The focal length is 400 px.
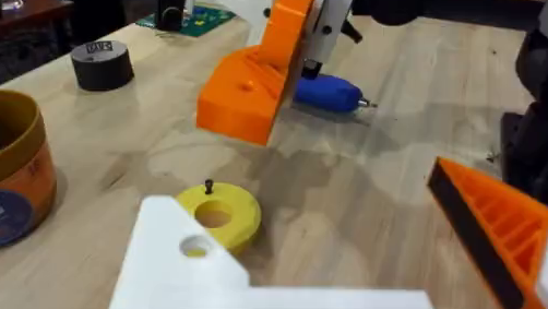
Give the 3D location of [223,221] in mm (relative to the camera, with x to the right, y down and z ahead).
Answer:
(-50, 65, 384)

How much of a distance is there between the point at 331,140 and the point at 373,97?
13.7 centimetres

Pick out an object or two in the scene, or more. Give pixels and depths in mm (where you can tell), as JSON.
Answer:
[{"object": "screw", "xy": [207, 186], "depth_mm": 391}, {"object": "yellow ring", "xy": [218, 214]}, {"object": "screwdriver", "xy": [332, 92], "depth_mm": 536}]

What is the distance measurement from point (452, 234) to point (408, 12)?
0.208 metres

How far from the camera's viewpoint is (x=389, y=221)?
1.309 ft

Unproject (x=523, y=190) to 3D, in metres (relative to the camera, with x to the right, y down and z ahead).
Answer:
(0.252, 0.036, 0.422)

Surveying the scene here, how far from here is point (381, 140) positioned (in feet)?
1.679

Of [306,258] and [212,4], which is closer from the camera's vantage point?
[306,258]

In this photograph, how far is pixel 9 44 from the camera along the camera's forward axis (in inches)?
123.21

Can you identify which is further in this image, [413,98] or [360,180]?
[413,98]

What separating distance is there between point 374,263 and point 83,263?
0.256 m

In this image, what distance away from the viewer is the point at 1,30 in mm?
1129

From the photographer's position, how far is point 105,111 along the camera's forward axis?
1.779 ft

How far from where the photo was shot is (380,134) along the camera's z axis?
52.1 centimetres

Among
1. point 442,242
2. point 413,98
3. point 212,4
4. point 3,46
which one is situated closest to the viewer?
point 442,242

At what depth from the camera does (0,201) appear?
0.317m

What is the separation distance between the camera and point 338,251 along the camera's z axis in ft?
1.200

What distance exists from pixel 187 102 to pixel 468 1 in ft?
4.880
